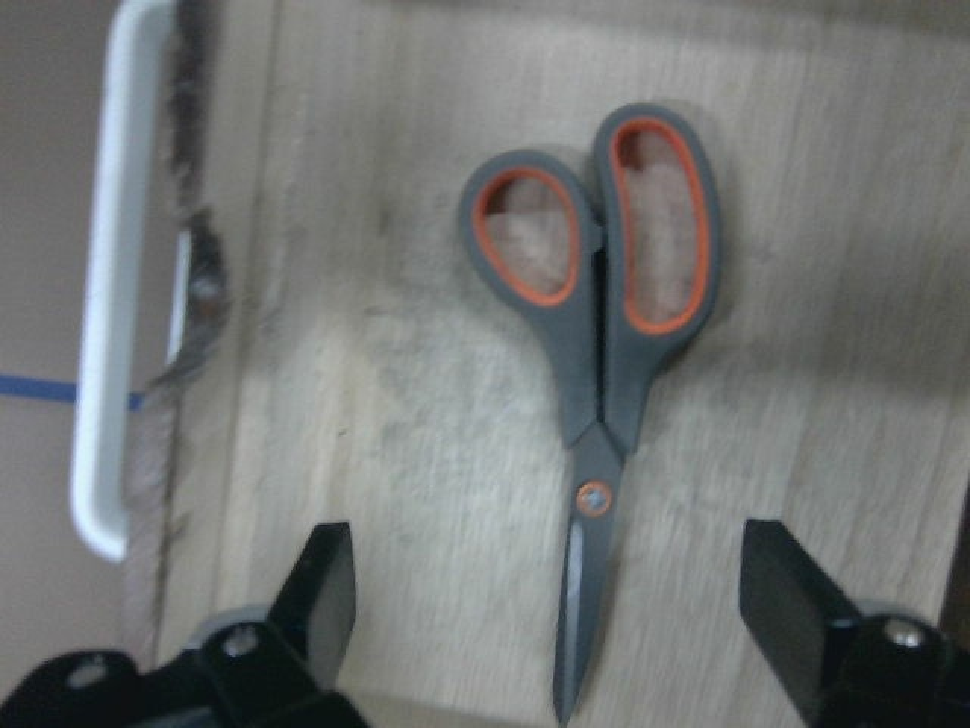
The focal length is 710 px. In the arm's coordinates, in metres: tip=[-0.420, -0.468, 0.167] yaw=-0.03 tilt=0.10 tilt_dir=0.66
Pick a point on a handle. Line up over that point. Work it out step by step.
Handle: pixel (143, 23)
Spot straight below the gripper: (520, 449)
Offset right in the image ≈ -0.103 m
Offset up in the image ≈ 0.126 m
Image right, in the arm's axes = (cos(yaw), sin(yaw)) = (cos(-0.03), sin(-0.03)) = (1.000, -0.030)
Image up, in the arm's axes = (-sin(yaw), cos(yaw)) = (0.030, 1.000)
Move = offset right × image right + offset up × image up = -0.103 × (1.000, -0.030) + 0.126 × (0.030, 1.000) = (-0.099, 0.129) m
Target = tip + move = (-0.420, -0.468) + (-0.099, 0.129) = (-0.519, -0.339) m
Distance to move = √((-0.099)² + 0.129²) = 0.163 m
Lined up to begin with (within 0.02 m)? 0.163 ≥ 0.02, so no
